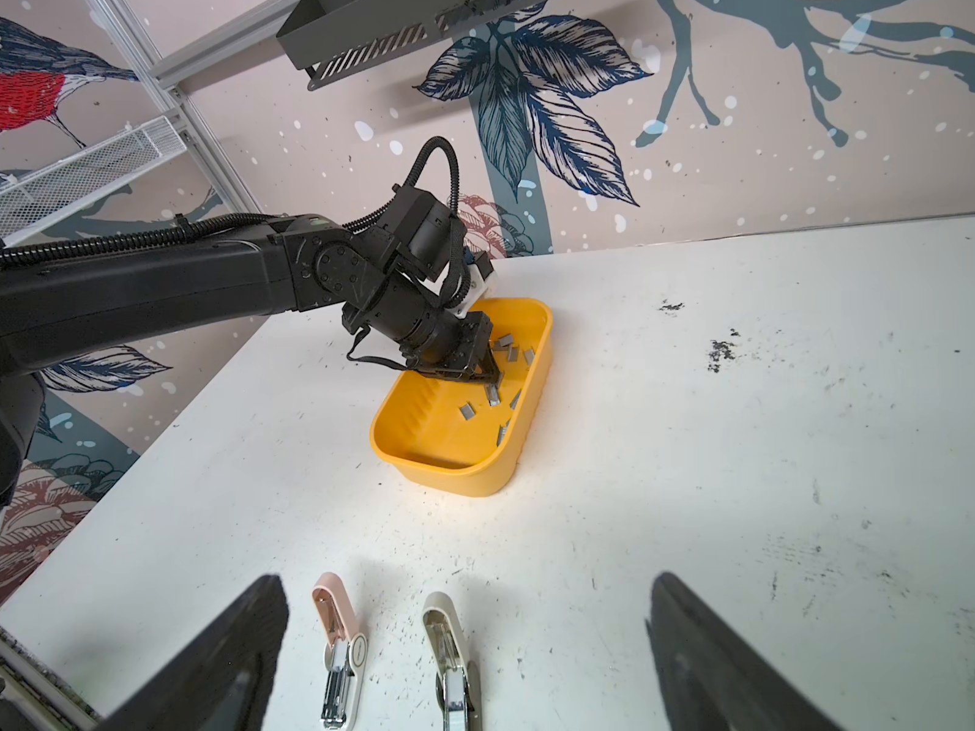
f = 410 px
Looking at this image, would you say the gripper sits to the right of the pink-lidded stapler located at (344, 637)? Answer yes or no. yes
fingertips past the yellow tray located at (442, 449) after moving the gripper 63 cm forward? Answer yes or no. yes
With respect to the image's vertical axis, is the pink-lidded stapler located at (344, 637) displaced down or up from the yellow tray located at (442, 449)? down
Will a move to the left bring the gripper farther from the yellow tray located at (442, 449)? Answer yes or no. no
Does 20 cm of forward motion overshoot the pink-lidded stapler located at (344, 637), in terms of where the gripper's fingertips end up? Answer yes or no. yes
